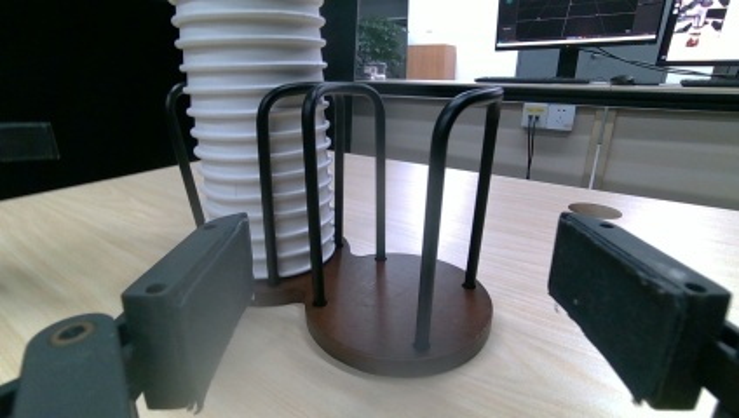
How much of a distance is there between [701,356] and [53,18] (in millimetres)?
1227

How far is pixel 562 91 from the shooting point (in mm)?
1246

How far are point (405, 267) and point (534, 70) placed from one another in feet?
12.174

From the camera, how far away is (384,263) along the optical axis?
259mm

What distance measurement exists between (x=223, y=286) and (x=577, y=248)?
0.081m

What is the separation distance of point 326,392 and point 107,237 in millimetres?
273

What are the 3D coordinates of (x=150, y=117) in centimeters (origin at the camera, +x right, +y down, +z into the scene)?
(-60.3, -25.2, 104.1)

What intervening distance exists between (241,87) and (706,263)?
34.6cm

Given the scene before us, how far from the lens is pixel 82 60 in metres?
0.917

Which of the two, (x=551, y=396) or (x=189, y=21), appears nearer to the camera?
(x=551, y=396)

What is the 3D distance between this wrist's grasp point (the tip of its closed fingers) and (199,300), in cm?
5.9

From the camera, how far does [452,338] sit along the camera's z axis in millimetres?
187

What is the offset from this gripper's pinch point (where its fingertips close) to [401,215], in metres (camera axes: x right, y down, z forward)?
(0.025, 0.000, 0.276)

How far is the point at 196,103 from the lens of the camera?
0.214 metres

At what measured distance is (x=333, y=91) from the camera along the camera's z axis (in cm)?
20.3

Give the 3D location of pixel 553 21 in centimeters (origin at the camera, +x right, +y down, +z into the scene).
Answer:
(76.2, -77.3, 155.4)

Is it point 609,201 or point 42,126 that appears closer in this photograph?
point 42,126

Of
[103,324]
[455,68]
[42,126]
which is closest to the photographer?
[103,324]

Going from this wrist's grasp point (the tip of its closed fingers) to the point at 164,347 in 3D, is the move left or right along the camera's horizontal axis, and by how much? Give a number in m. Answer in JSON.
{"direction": "left", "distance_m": 0.044}

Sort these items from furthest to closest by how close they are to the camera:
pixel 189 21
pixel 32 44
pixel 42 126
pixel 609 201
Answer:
1. pixel 32 44
2. pixel 609 201
3. pixel 42 126
4. pixel 189 21

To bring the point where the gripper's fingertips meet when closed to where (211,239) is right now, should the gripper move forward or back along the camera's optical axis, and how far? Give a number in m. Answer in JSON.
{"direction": "back", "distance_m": 0.030}

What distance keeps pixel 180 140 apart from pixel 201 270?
203mm

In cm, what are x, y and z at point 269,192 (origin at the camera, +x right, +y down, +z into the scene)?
(-5.6, -0.9, 21.3)

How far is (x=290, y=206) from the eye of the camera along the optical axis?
22.9 cm

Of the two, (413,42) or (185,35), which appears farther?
(413,42)

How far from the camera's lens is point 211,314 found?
0.246ft

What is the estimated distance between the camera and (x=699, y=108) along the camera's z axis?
1.015 meters
